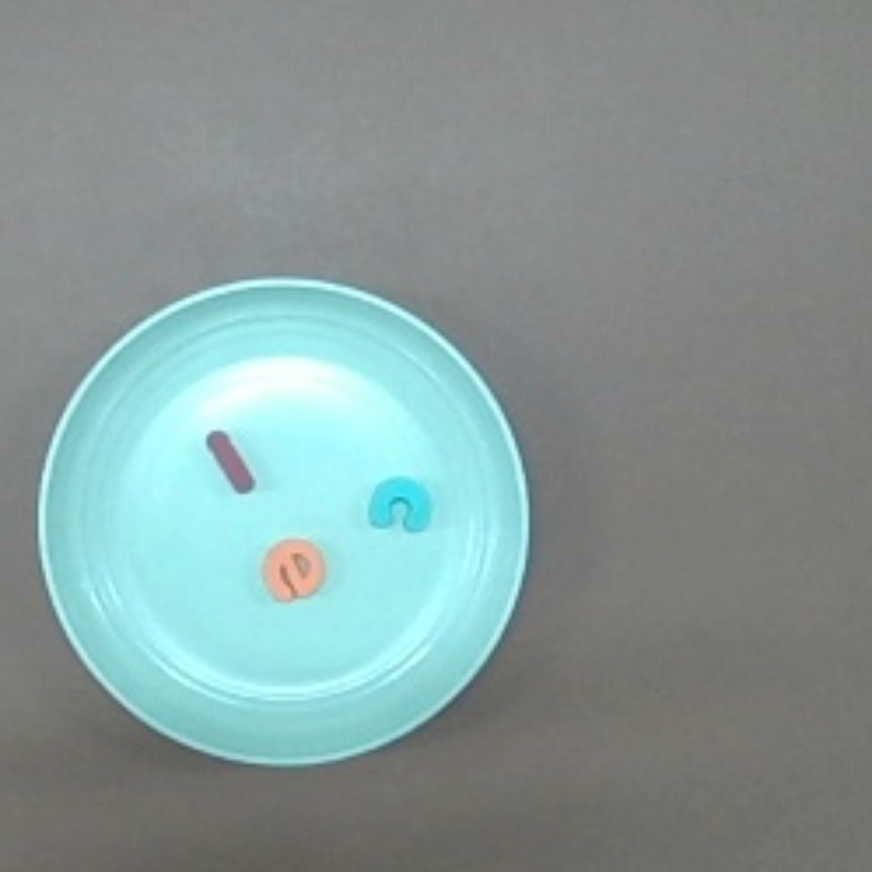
the green plate width, estimated:
19.7 cm
